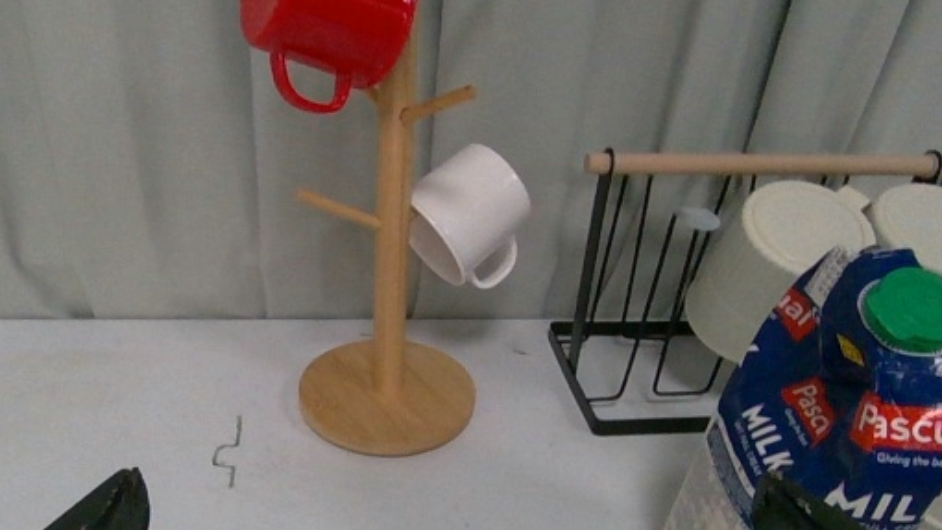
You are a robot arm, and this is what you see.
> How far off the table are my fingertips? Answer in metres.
I'd estimate 0.253 m.
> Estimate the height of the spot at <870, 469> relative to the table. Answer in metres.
Its height is 0.152 m.
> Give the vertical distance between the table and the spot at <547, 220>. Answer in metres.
Its height is 0.102 m.
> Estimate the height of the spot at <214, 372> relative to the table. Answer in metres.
Its height is 0.000 m.
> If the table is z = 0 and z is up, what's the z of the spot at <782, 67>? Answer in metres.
Its height is 0.219 m.
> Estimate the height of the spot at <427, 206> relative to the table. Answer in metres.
Its height is 0.152 m.
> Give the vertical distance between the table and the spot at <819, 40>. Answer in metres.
It's 0.239 m up.
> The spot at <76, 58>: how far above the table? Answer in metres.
It's 0.222 m up.
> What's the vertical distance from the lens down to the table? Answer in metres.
The camera is at 0.324 m.
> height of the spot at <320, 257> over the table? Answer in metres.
It's 0.070 m up.
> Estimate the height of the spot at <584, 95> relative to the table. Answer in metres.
Its height is 0.198 m.
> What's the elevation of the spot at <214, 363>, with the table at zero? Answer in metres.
Its height is 0.000 m.
